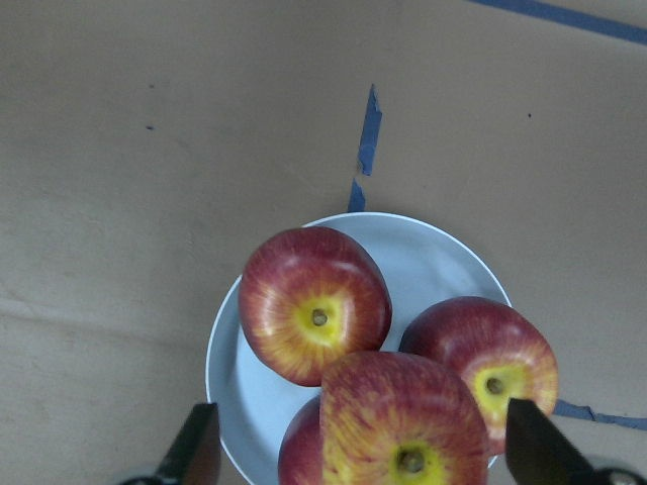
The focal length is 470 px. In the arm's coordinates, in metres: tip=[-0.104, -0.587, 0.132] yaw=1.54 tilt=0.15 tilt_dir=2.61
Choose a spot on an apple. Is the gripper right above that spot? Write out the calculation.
Apple: at (313, 293)
Where the gripper would land: (360, 412)
Gap right in the image ≈ -0.014 m
Gap up in the image ≈ 0.038 m
Image right, in the arm's axes = (cos(yaw), sin(yaw)) = (cos(1.54), sin(1.54)) = (0.031, 1.000)
Image up, in the arm's axes = (-sin(yaw), cos(yaw)) = (-1.000, 0.031)
Move = gap right × image right + gap up × image up = -0.014 × (0.031, 1.000) + 0.038 × (-1.000, 0.031) = (-0.038, -0.013) m
Goal = tip + move = (-0.104, -0.587) + (-0.038, -0.013) = (-0.142, -0.600) m
Distance to move = √((-0.038)² + (-0.013)²) = 0.040 m
Lined up (within 0.02 m)? 0.040 ≥ 0.02, so no
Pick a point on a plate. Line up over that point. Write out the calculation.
Plate: at (428, 267)
Where the gripper would land: (360, 412)
Gap right in the image ≈ 0.056 m
Gap up in the image ≈ 0.047 m
Image right, in the arm's axes = (cos(yaw), sin(yaw)) = (cos(1.54), sin(1.54)) = (0.031, 1.000)
Image up, in the arm's axes = (-sin(yaw), cos(yaw)) = (-1.000, 0.031)
Move = gap right × image right + gap up × image up = 0.056 × (0.031, 1.000) + 0.047 × (-1.000, 0.031) = (-0.045, 0.057) m
Goal = tip + move = (-0.104, -0.587) + (-0.045, 0.057) = (-0.149, -0.530) m
Distance to move = √((-0.045)² + 0.057²) = 0.073 m
Lined up to begin with (within 0.02 m)? 0.073 ≥ 0.02, so no
